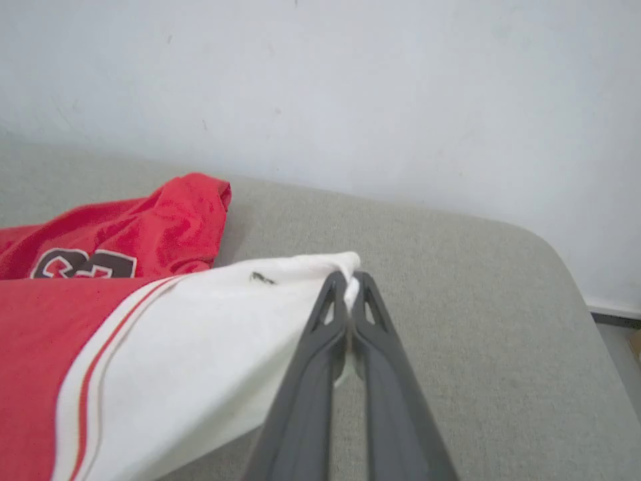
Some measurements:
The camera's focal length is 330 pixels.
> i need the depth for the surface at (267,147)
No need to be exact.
roughly 59 centimetres
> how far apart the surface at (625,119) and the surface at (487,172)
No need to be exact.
roughly 20 centimetres
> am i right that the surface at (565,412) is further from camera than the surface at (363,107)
no
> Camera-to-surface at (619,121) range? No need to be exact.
roughly 43 centimetres
